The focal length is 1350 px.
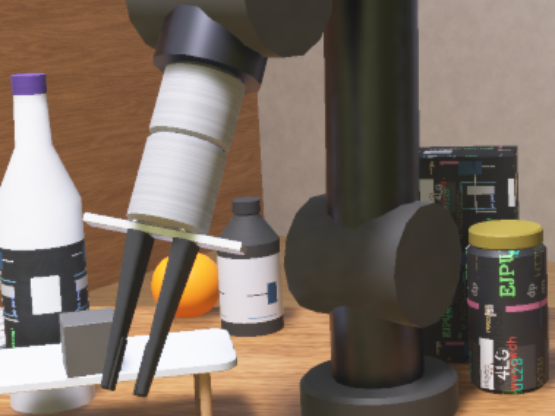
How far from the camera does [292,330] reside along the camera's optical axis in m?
1.458

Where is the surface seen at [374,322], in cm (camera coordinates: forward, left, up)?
(112.7, -8.1, -9.6)

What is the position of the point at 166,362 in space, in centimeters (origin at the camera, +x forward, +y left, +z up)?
(113.9, 9.1, -12.8)

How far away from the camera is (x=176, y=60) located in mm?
964

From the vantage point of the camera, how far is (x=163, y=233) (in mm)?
949

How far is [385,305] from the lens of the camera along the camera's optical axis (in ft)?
3.612

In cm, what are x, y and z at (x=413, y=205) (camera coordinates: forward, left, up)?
(111.1, -11.2, 0.2)

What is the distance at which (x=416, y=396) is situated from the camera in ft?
3.665

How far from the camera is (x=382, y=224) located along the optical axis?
3.616 feet

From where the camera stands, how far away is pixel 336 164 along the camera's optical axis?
1121 millimetres

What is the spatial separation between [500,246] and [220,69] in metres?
0.350

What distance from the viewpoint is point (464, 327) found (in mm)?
1294

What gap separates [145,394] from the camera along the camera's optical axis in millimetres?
933
